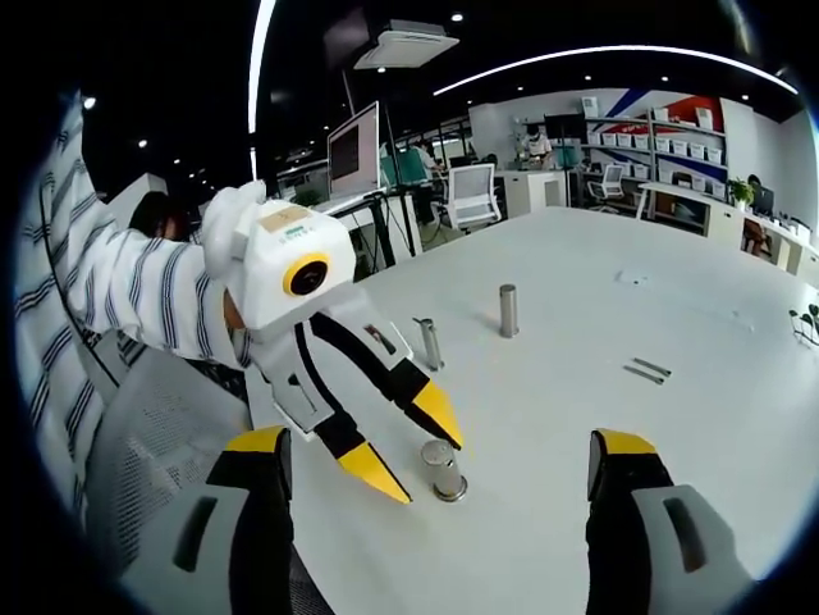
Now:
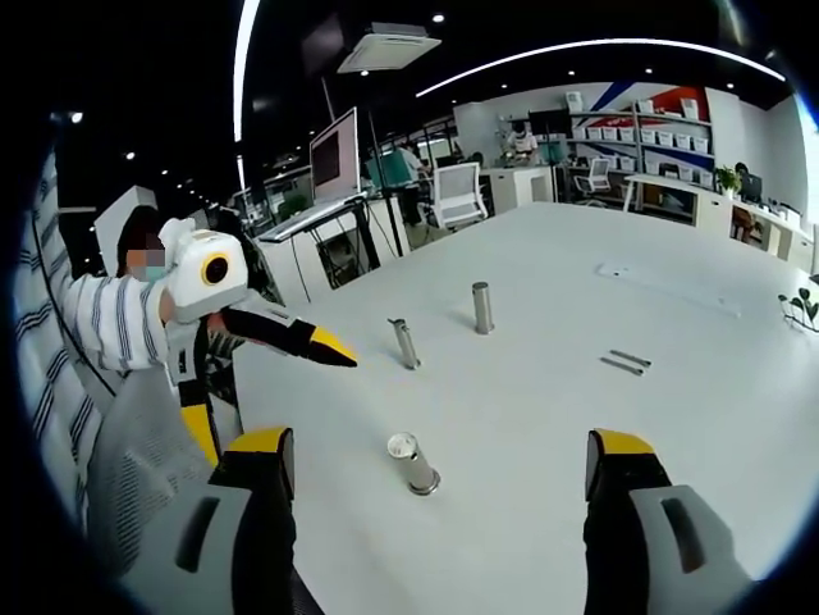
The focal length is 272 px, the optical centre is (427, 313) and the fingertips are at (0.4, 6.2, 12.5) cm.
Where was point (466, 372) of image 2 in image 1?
[492, 375]
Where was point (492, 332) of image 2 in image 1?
[516, 336]
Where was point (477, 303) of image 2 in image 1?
[504, 305]
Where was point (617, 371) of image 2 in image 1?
[639, 379]
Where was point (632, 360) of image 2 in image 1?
[654, 369]
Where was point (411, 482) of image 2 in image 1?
[438, 488]
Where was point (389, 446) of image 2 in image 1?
[425, 452]
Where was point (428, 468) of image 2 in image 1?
[457, 474]
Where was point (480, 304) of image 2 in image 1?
[507, 307]
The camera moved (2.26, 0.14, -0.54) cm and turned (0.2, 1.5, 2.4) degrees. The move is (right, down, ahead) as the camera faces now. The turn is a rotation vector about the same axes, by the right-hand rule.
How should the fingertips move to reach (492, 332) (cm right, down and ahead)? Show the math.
Match in image 1: (516, 336)
Lens distortion: too large to triangulate
Depth ≈ 34.0 cm
Right of the camera = (x - centre x) · depth / focal length = (492 - 427) · 34.0 / 272 = 8.1 cm
Down from the camera = (y - centre y) · depth / focal length = (332 - 313) · 34.0 / 272 = 2.4 cm
Offset = (right, down, depth) - fingertips = (8.1, 2.4, 34.0) - (0.4, 6.2, 12.5) = (7.7, -3.8, 21.5) cm
Between the fingers? no
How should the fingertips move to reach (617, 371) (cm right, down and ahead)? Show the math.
Match in image 1: (639, 379)
Lens distortion: too large to triangulate
Depth ≈ 23.1 cm
Right of the camera ≈ 20.0 cm
Down from the camera ≈ 6.0 cm
Offset = (right, down, depth) - fingertips = (20.0, 6.0, 23.1) - (0.4, 6.2, 12.5) = (19.6, -0.2, 10.6) cm
Between the fingers? no
